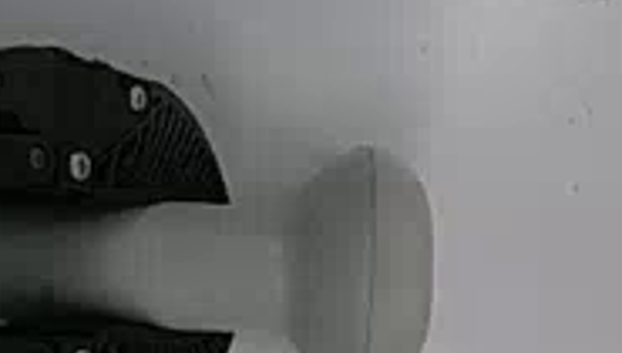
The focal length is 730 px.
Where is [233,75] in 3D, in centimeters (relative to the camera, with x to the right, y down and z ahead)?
(-2.2, -3.1, 24.0)

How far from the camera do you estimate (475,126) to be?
0.926 ft

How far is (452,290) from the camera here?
0.893ft

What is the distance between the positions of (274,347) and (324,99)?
84mm

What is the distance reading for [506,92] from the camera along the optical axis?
0.291m

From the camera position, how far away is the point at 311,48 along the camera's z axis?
0.253 m

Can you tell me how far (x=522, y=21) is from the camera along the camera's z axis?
0.298m

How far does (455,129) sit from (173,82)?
10.6cm

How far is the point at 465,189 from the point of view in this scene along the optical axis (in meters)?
0.278

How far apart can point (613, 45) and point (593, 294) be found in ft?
0.376

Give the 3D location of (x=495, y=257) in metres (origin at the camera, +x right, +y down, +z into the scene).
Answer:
(0.074, 0.032, 0.283)

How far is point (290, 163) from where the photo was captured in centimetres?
24.6

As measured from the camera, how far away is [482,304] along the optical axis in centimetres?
27.9

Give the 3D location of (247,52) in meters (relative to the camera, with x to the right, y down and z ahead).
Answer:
(-0.018, -0.038, 0.242)

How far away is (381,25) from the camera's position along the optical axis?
0.266 metres
